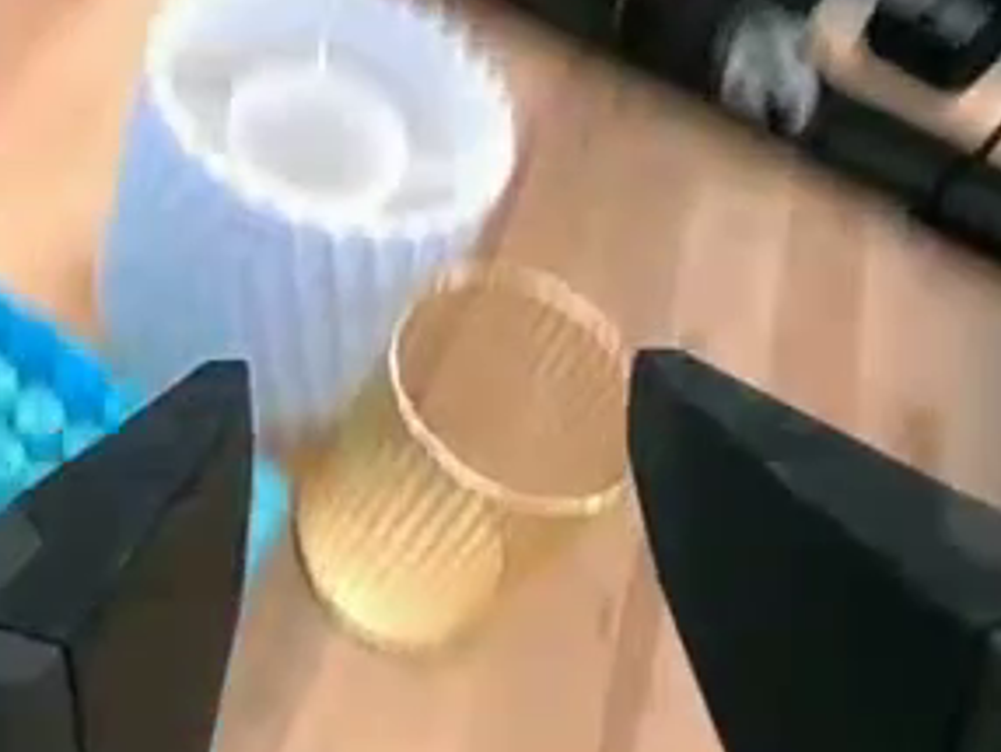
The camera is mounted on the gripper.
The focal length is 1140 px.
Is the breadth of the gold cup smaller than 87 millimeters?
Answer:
Yes
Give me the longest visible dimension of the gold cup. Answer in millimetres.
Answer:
Around 125 millimeters, longest side.
